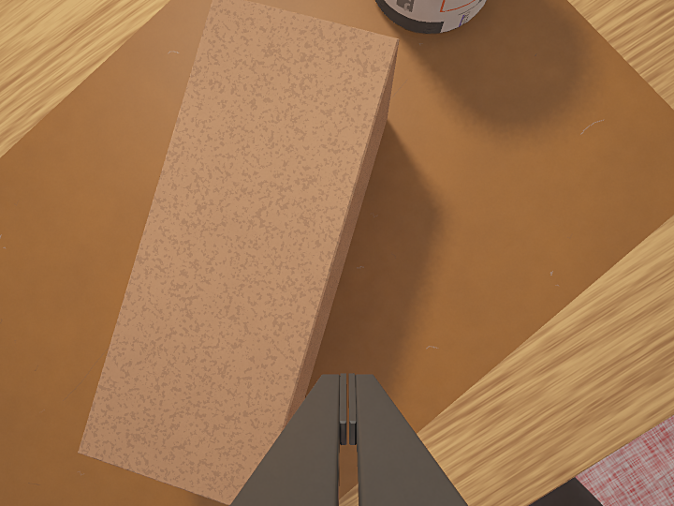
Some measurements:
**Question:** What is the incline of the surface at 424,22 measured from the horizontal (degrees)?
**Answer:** 90 degrees

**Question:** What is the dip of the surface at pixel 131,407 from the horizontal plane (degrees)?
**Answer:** 0 degrees

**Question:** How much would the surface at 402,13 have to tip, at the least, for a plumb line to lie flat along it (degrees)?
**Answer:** 0 degrees

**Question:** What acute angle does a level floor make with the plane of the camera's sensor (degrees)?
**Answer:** 4 degrees

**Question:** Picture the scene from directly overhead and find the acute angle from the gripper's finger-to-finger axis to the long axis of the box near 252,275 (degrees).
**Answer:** 73 degrees

